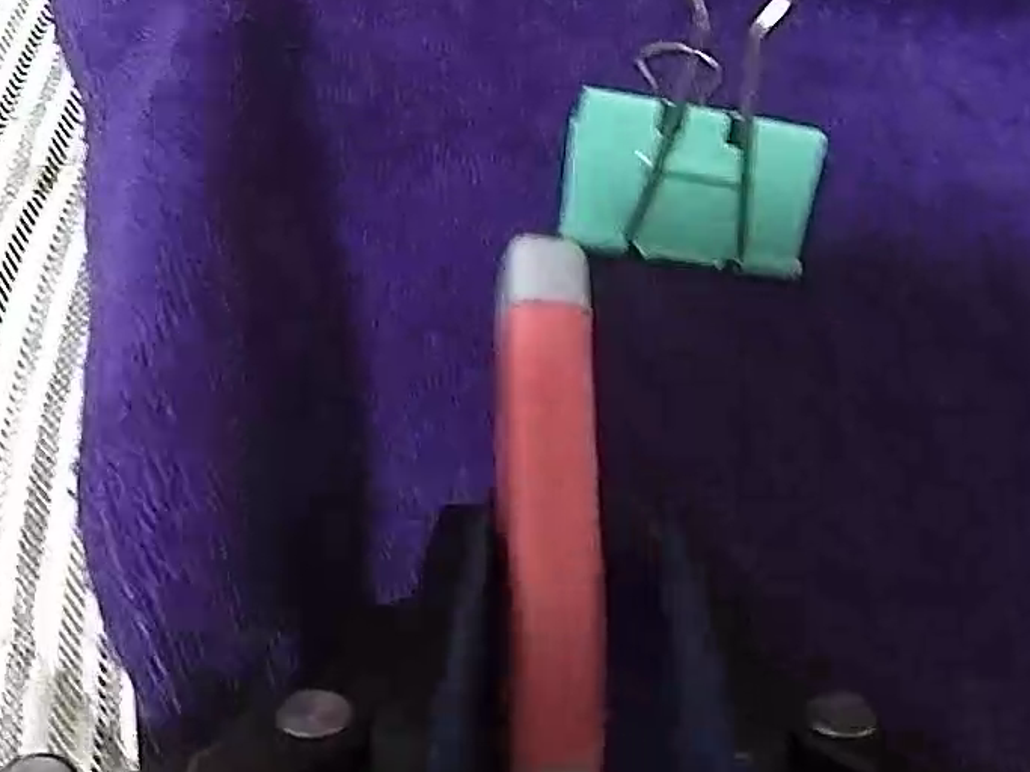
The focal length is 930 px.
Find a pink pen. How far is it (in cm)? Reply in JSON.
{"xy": [543, 287], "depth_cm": 13.3}
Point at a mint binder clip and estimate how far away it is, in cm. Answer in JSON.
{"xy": [668, 178], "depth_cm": 15.1}
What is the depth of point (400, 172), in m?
0.15
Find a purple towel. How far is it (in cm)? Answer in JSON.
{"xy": [1029, 471], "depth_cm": 14.8}
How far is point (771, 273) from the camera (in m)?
0.16
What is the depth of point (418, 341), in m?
0.14
